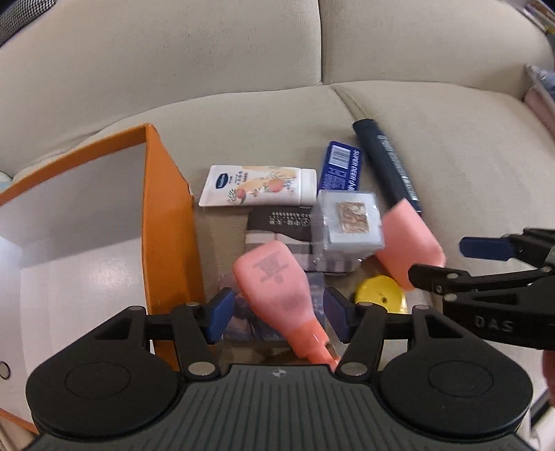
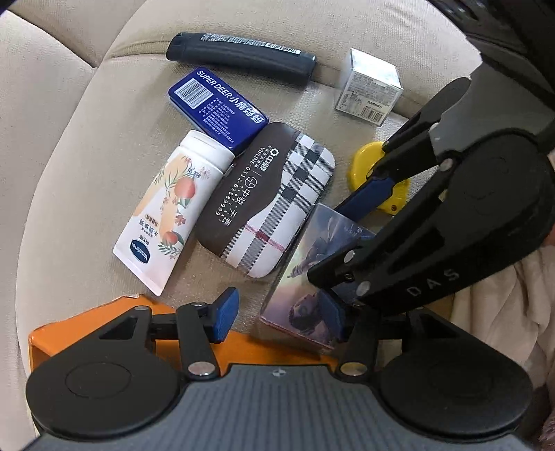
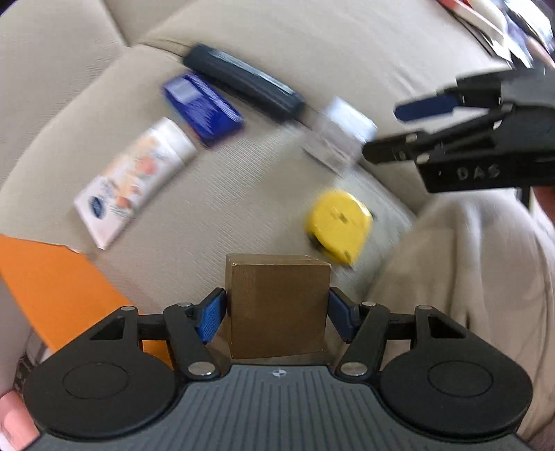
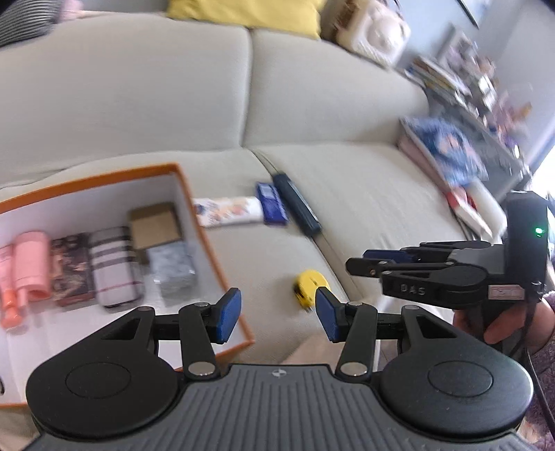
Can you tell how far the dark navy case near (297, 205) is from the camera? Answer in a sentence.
The dark navy case near (297, 205) sits 45.6 centimeters from the camera.
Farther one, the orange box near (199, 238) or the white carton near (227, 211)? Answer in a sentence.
From the camera's viewpoint, the farther of the orange box near (199, 238) and the white carton near (227, 211) is the white carton.
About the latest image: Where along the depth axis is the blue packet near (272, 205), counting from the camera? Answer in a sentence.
The depth of the blue packet near (272, 205) is 43.1 centimeters.
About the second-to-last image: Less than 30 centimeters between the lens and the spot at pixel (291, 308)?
Yes.
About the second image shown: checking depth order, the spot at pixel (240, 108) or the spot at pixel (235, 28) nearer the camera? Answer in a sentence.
Of the spot at pixel (240, 108) and the spot at pixel (235, 28), the one in front from the camera's view is the spot at pixel (240, 108).
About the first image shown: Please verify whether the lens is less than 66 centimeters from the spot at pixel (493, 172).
Yes.
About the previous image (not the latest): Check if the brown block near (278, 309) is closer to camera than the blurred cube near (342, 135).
Yes.
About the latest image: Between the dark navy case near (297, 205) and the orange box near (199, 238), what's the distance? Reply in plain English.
Straight-line distance, the dark navy case near (297, 205) to the orange box near (199, 238): 25.0 centimeters.
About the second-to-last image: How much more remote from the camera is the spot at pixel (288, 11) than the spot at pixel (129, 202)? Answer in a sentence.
The distance from the camera to the spot at pixel (288, 11) minus the distance to the spot at pixel (129, 202) comes out to 6.1 centimeters.
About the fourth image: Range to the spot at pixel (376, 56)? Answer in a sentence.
The distance between the lens and the spot at pixel (376, 56) is 64.0 centimeters.
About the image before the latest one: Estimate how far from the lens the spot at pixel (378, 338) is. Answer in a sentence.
The camera sees the spot at pixel (378, 338) at a depth of 7.5 centimeters.
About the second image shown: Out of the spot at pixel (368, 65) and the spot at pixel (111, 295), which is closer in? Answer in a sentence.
Comparing the spot at pixel (368, 65) with the spot at pixel (111, 295), the nearer to the camera is the spot at pixel (368, 65).
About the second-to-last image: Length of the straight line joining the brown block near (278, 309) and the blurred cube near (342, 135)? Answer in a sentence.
The real-world distance between the brown block near (278, 309) and the blurred cube near (342, 135) is approximately 14.6 centimeters.
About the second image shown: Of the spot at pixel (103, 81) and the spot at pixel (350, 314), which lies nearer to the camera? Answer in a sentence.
Of the spot at pixel (103, 81) and the spot at pixel (350, 314), the shallower in depth is the spot at pixel (350, 314).
